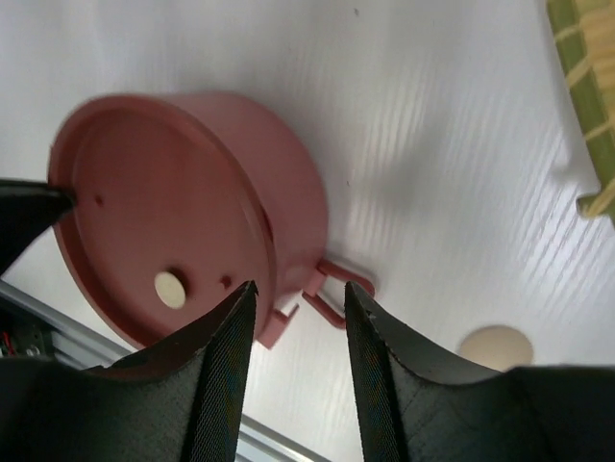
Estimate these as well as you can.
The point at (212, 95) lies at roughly 8.0 in from the camera.
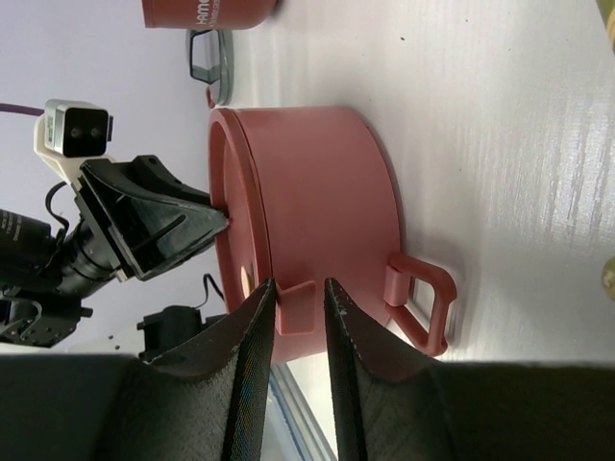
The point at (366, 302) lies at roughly 6.9 in from the camera.
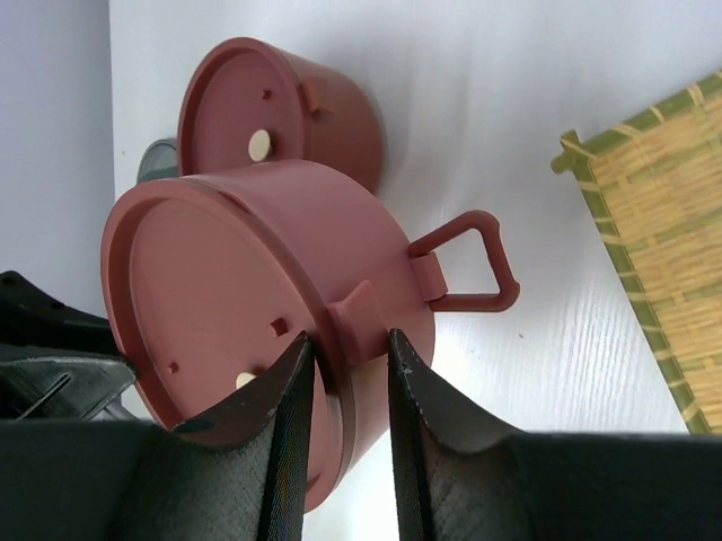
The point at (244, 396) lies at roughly 3.5 in from the camera.
